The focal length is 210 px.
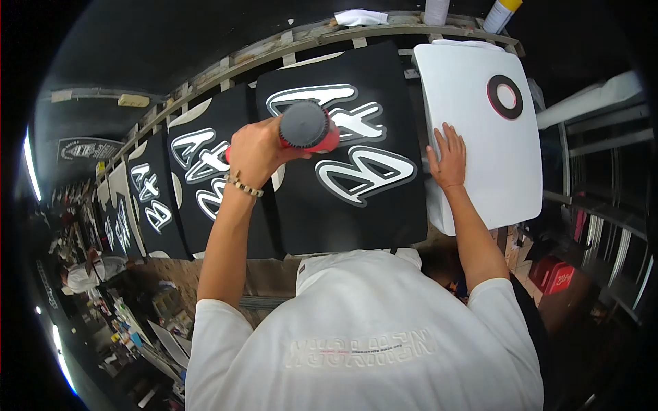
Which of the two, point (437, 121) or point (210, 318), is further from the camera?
point (437, 121)

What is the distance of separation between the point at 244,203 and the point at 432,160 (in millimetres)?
428

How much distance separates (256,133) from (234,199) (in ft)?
0.33

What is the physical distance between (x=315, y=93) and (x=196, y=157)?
1.510 feet

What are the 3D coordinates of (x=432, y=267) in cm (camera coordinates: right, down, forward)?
(47.4, 31.8, 98.3)

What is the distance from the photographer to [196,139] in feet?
1.90

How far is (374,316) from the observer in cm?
26.0

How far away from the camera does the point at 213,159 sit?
582mm

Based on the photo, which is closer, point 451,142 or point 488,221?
point 451,142

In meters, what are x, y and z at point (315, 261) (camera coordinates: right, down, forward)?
(-0.075, 0.162, 0.598)

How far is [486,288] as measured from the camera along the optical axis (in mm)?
256

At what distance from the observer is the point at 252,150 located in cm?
27.8

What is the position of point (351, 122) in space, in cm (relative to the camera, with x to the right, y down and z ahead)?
(2.9, -21.6, 51.3)

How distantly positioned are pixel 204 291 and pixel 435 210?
2.010ft

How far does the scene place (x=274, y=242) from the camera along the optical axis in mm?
617

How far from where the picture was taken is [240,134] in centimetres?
28.2

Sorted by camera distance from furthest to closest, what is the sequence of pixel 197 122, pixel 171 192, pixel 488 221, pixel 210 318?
pixel 171 192
pixel 197 122
pixel 488 221
pixel 210 318

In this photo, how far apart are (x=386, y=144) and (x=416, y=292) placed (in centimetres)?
36.3

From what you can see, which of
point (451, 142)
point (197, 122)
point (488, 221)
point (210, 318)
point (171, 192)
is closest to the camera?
point (210, 318)

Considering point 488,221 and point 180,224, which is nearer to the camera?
point 488,221

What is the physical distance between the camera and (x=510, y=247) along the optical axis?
1.26 m

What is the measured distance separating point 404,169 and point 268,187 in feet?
1.24

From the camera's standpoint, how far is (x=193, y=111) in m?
0.56
